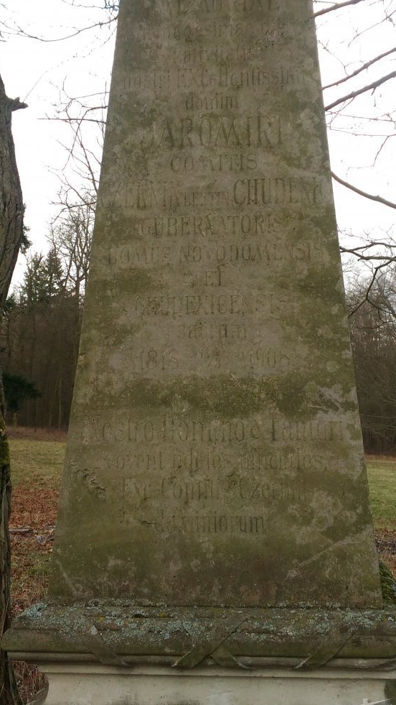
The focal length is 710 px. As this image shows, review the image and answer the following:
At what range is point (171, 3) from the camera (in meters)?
3.31

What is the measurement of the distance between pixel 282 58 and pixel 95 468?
2.04m

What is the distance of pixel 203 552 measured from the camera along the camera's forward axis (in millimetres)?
3076

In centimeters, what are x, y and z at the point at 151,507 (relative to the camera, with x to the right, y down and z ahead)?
(-20, 64, 311)

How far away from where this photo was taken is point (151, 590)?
10.1 feet

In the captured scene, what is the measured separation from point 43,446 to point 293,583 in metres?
25.2

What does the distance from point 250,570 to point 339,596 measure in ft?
1.23

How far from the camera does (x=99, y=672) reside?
2.89 meters

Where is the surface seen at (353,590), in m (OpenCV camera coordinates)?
(0.63, 0.95, 2.99)

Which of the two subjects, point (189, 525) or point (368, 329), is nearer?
point (189, 525)

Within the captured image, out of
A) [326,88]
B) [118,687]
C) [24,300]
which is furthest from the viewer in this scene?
[24,300]

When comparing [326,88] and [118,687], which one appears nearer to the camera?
[118,687]

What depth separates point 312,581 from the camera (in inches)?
119

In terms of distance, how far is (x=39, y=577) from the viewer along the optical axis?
29.9 feet

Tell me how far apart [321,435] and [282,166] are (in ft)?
3.96

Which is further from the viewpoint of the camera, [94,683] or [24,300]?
[24,300]

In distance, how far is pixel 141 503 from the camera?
311 centimetres

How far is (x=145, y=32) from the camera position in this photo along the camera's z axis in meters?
3.31

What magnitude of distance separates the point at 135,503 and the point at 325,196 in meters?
1.57

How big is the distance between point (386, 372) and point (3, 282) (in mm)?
25416

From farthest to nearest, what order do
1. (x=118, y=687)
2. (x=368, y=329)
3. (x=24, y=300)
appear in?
(x=24, y=300) → (x=368, y=329) → (x=118, y=687)

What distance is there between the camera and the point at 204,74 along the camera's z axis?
3.26 m

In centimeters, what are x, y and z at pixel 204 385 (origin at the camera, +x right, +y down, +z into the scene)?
(3, 14, 313)
